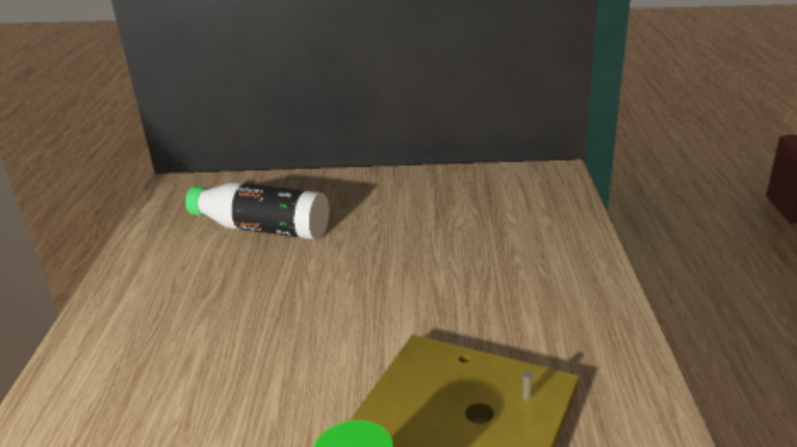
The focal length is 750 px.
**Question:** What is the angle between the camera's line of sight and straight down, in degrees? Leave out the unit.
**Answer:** 60

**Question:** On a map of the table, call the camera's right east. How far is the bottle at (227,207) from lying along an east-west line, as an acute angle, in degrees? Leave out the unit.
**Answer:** 19

